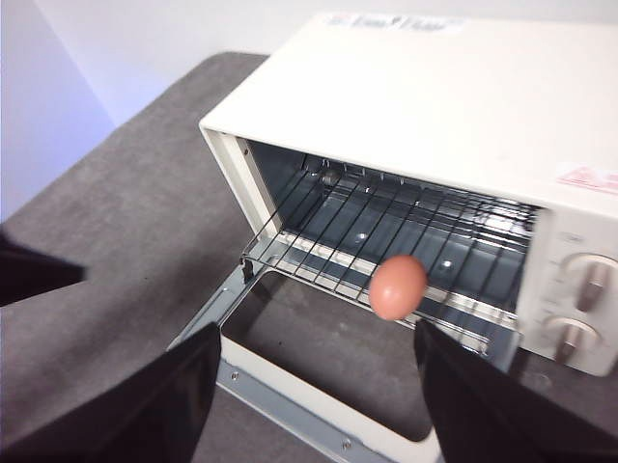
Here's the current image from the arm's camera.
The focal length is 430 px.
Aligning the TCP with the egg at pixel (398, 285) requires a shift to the right.
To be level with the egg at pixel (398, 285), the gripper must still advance 22 centimeters.
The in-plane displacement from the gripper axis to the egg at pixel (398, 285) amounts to 7 centimeters right and 10 centimeters down.
